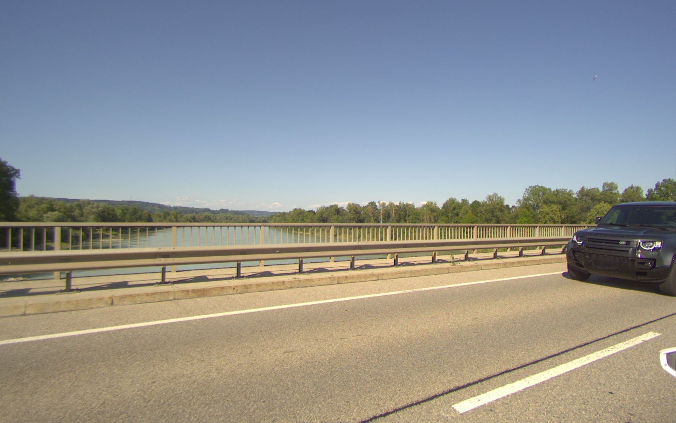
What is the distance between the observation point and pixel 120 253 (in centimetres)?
557

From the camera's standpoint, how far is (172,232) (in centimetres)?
722

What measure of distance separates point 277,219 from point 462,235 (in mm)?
5078

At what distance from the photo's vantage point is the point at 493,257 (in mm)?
10427

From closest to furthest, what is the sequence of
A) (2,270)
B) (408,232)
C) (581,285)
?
(2,270) → (581,285) → (408,232)

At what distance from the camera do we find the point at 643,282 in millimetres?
7941

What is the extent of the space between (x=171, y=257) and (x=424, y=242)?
232 inches

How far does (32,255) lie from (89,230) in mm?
1514

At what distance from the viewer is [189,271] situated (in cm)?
708

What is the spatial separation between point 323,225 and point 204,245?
3502mm

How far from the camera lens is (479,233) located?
12.3 meters

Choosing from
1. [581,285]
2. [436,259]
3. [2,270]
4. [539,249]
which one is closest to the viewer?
[2,270]

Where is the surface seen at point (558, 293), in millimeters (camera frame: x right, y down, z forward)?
(4063, 1425, 6475)

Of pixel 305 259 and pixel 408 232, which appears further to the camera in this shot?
pixel 408 232

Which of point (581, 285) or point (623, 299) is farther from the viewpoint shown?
point (581, 285)

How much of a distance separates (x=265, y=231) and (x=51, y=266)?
158 inches

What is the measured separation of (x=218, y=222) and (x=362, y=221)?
386 cm

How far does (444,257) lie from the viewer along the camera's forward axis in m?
9.94

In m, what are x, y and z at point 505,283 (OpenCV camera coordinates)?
(3.45, 1.41, 7.28)

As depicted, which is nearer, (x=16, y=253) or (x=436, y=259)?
(x=16, y=253)

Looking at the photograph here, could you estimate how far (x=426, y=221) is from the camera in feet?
35.8

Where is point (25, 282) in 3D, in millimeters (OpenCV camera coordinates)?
(-5269, 1092, 5805)

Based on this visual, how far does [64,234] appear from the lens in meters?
6.45
